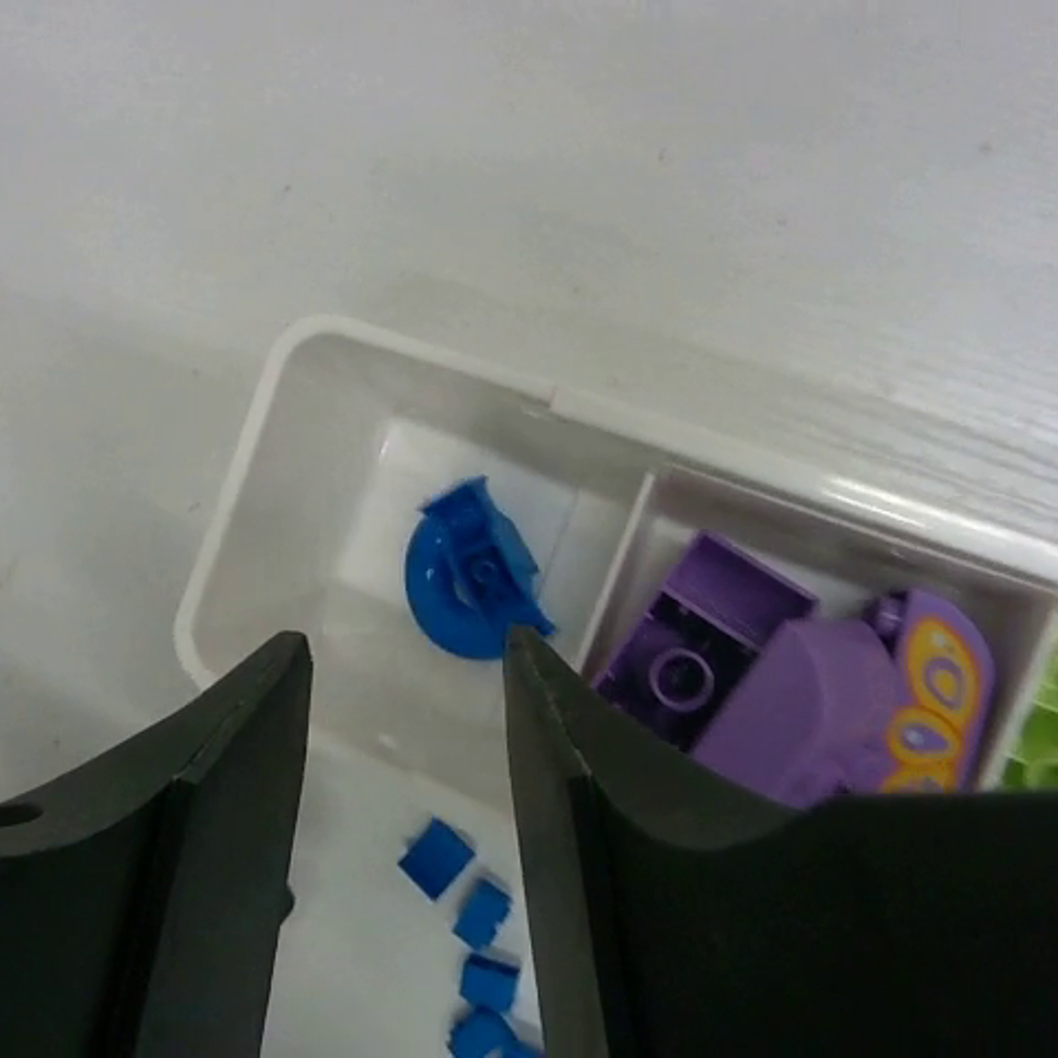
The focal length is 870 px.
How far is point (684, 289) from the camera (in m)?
0.24
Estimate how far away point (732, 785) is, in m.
0.08
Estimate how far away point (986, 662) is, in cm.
18.1
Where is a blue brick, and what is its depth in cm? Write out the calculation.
Location: (439, 854)
Opposite edges: (414, 883), (456, 834)
Span in the image = sqrt((456 - 414)^2 + (883 - 834)^2) = 65 px
Real span: about 1.9 cm
Distance from the camera = focal length * real span / span in the image = 870 * 1.9 / 65 = 25.4 cm
